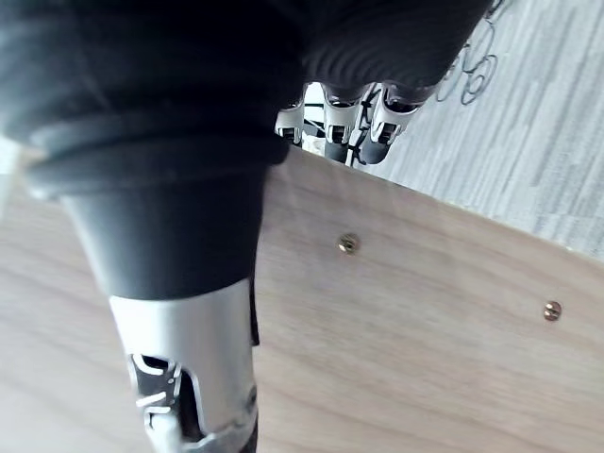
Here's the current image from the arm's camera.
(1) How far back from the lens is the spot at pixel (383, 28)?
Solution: 2.4 inches
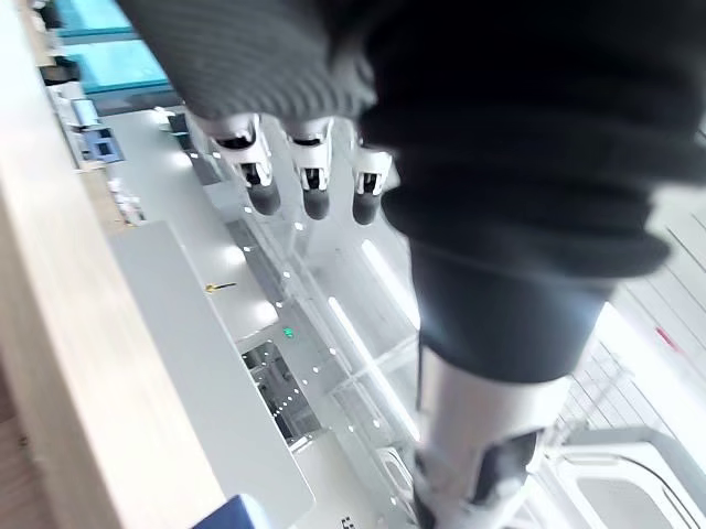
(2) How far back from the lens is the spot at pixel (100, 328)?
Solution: 7.9 inches
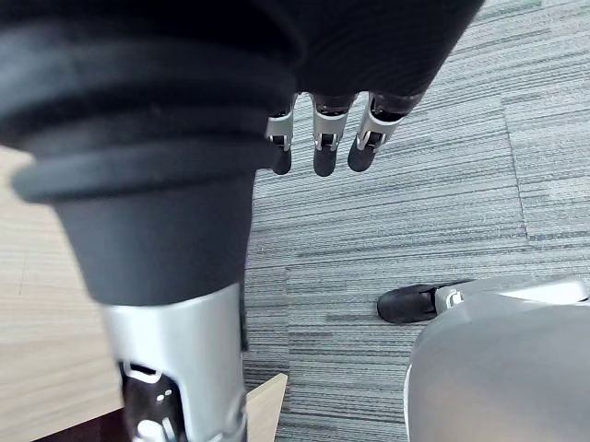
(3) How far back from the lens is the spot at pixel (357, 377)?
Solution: 21.7 inches
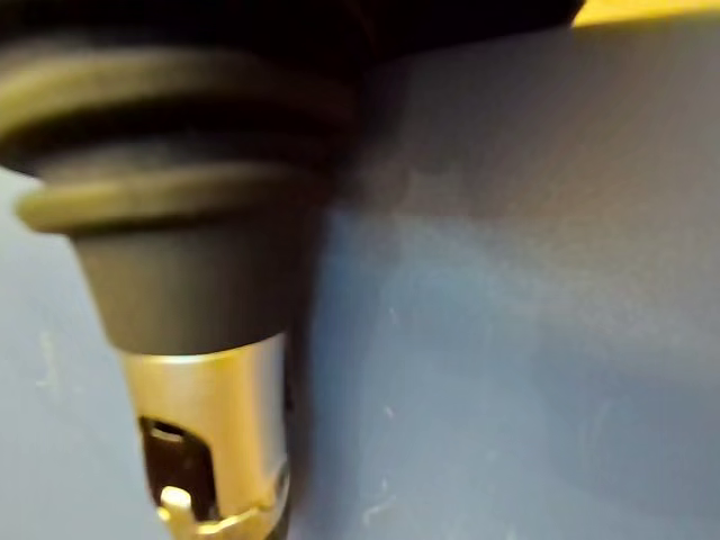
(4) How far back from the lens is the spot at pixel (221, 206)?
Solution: 2.6 inches
